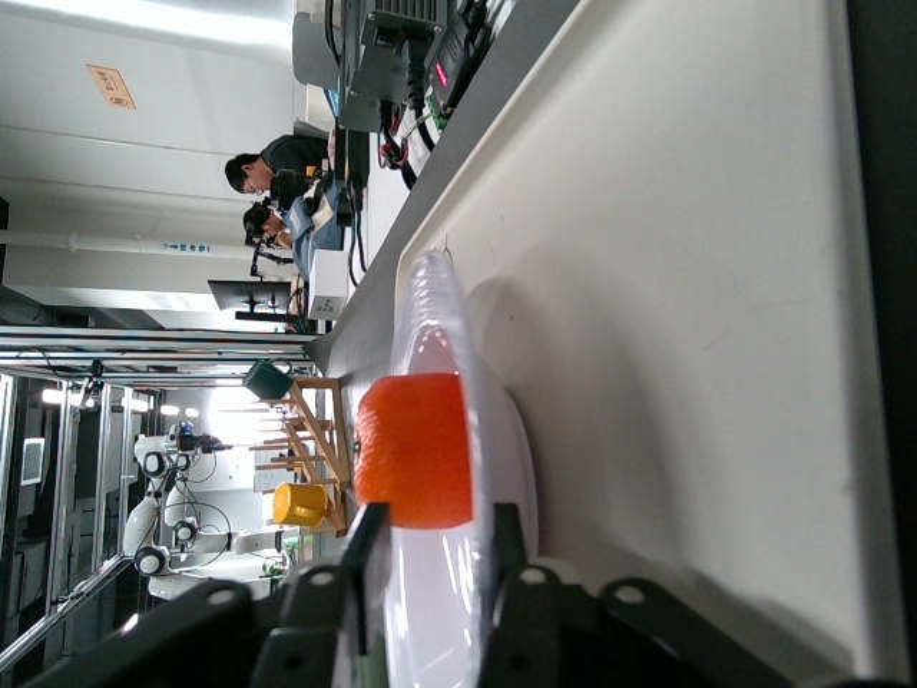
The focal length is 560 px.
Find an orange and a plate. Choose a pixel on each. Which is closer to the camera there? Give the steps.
Orange: at (411, 466), depth ≈ 19.6 cm
Plate: at (440, 594), depth ≈ 27.8 cm
Compare the depths: 19.6 < 27.8
Answer: orange
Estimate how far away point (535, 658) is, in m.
0.085
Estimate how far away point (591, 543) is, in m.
0.172
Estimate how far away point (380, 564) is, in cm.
14.8
